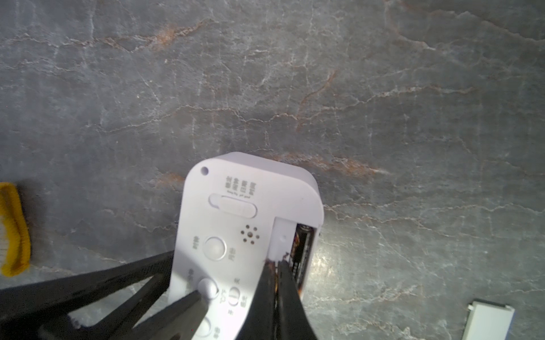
What lateral offset do the fingertips have to make up to be aligned with the thin white cover strip located at x=489, y=320? No need to be exact. Don't use digits. -> six inches to the right
Is the black-and-gold battery located at x=302, y=250 inside 2 inches of the manipulator's finger tips? -> yes
How far is the thin white cover strip located at x=489, y=320 from me, looking through this camera? No need to be exact. Don't use digits. -> five inches
